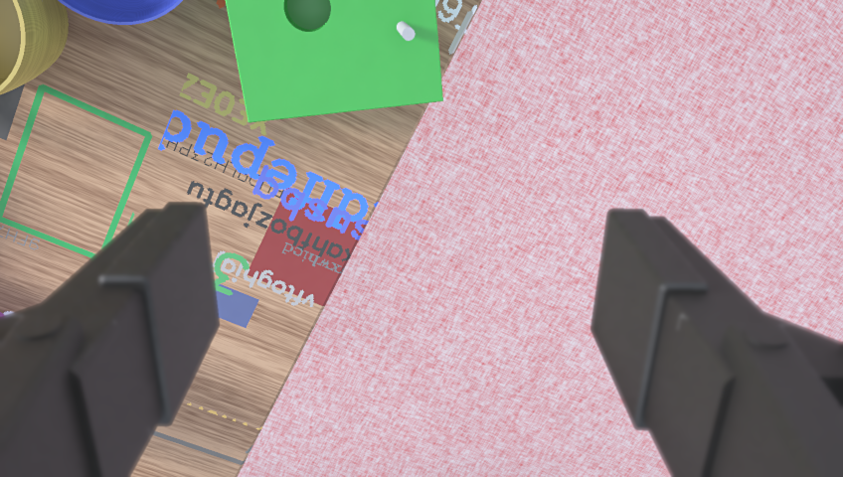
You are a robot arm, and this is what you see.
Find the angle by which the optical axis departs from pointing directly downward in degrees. 21 degrees
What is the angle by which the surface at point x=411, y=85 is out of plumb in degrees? 90 degrees
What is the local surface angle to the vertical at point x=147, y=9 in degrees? 28 degrees
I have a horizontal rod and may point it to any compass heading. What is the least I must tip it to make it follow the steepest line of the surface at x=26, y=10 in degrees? 90 degrees
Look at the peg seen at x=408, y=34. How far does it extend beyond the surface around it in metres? 0.042 metres
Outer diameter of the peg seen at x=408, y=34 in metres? 0.005 metres
